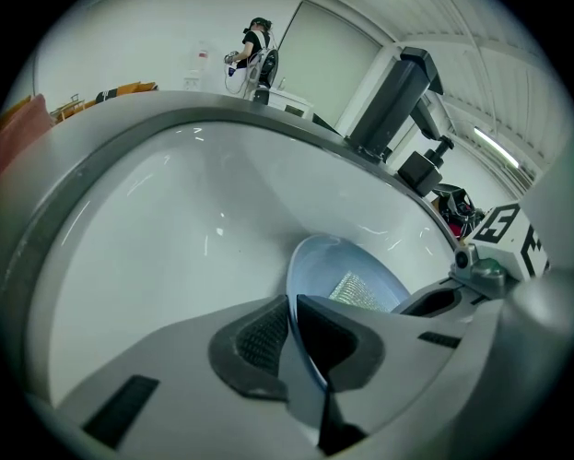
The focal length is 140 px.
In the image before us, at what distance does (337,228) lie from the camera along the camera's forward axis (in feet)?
0.65

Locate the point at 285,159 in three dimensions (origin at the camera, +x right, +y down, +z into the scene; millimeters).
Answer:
(-2, -73, 134)

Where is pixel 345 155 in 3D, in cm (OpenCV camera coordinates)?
(6.7, -8.7, 14.3)

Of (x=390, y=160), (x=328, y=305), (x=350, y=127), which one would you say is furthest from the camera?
(x=390, y=160)

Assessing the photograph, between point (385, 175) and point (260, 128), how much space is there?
0.577ft

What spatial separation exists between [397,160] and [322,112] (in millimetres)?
2364

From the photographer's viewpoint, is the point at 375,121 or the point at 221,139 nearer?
the point at 221,139

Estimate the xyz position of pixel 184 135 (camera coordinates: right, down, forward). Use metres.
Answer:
(-0.078, -0.072, 0.080)

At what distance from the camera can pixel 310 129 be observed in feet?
0.45

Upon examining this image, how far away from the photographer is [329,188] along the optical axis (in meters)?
0.16

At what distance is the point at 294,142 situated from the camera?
0.13 metres

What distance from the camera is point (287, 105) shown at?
1.59 m

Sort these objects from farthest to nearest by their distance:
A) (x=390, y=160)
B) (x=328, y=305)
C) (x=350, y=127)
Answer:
(x=390, y=160)
(x=350, y=127)
(x=328, y=305)

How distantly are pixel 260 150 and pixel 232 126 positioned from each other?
34 mm

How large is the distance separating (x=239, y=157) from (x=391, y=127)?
19.7 centimetres

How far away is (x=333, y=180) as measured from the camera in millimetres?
159

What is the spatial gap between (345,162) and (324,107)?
115.52 inches

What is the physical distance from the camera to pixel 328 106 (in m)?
1.99

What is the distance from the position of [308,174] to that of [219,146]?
95mm

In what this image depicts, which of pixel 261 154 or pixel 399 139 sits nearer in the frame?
pixel 261 154

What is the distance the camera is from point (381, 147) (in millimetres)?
159

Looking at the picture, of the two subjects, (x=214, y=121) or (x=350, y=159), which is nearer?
(x=214, y=121)

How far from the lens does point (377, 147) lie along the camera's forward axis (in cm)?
15.7
